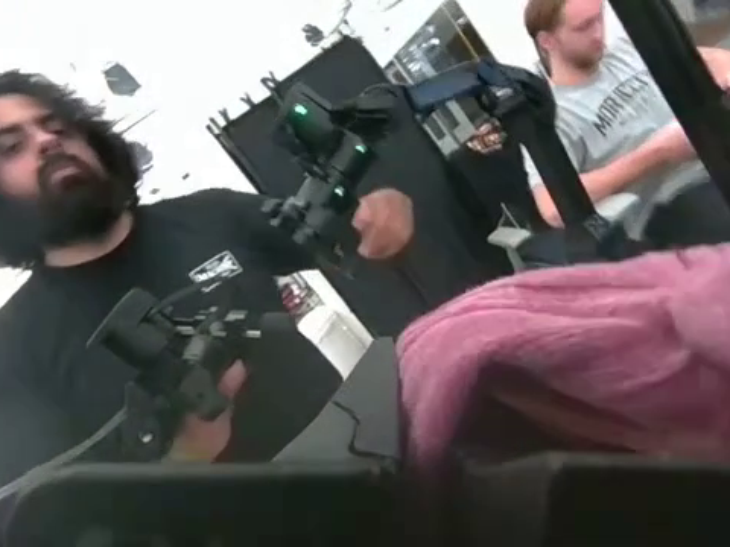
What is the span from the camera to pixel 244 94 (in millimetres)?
2219

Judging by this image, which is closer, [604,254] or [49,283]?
[49,283]

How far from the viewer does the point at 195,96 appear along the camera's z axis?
312.5cm

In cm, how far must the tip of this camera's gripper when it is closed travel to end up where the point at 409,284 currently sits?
228.8

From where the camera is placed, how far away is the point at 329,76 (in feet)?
7.45

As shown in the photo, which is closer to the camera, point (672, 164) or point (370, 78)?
point (672, 164)

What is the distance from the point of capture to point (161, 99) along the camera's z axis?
3.06 meters

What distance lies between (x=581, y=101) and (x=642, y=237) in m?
0.45

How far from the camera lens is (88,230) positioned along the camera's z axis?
627 millimetres

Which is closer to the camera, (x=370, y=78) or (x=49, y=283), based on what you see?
(x=49, y=283)

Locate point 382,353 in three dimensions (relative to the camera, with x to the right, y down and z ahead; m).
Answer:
(0.003, 0.016, 0.096)

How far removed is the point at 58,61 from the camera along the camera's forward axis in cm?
286.6

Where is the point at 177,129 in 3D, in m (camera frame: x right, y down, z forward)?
(-1.201, -0.918, 3.108)

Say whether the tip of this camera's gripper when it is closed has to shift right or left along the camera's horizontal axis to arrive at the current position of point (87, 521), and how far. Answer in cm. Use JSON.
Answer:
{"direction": "left", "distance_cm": 2.8}

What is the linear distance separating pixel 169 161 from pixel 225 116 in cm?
116.0

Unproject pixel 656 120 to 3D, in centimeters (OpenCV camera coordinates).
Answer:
(82.8, -43.5, 141.5)

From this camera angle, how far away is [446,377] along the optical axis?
0.260 feet

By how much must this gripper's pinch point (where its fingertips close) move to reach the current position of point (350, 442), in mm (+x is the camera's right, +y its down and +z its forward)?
(-9, 2, -48)

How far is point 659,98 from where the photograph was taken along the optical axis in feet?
4.67

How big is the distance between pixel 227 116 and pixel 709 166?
1987mm

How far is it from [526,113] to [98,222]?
588 millimetres

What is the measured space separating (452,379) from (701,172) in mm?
1546

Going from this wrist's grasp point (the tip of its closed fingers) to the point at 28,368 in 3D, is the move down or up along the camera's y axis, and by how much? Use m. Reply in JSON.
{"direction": "down", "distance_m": 0.090}

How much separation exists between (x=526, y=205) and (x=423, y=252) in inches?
20.68

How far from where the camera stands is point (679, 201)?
1314 millimetres

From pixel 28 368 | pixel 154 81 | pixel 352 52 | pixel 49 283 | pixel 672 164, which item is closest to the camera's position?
pixel 28 368

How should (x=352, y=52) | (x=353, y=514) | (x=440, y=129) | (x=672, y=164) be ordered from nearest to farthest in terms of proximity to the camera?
(x=353, y=514)
(x=672, y=164)
(x=352, y=52)
(x=440, y=129)
